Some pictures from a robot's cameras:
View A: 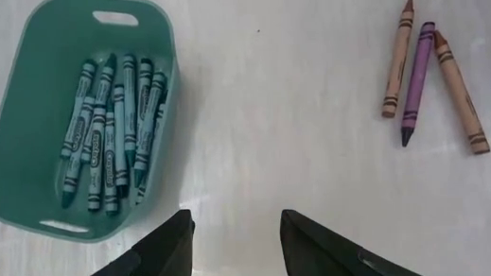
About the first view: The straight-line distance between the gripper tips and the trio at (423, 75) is 199 mm.
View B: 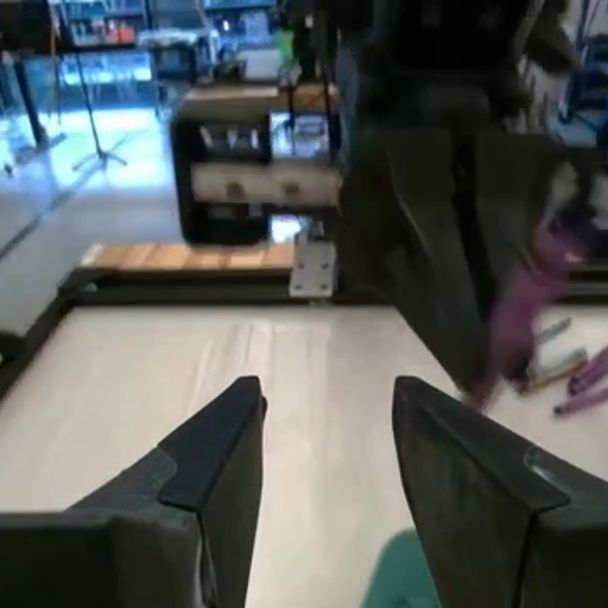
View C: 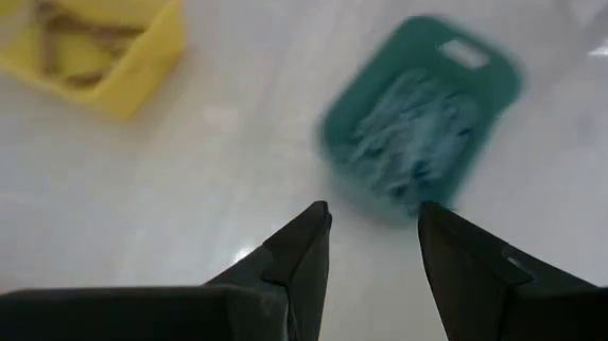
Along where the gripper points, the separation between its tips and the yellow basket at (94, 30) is 228 mm.
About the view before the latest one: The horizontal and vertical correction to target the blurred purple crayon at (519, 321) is 46 mm right and 10 mm up.
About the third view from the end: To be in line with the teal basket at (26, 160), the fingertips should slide 141 mm left.
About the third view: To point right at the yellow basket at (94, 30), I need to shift 233 mm left and 60 mm up.
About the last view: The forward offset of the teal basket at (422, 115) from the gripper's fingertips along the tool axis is 190 mm.
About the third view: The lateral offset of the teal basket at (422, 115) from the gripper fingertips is 57 mm right.
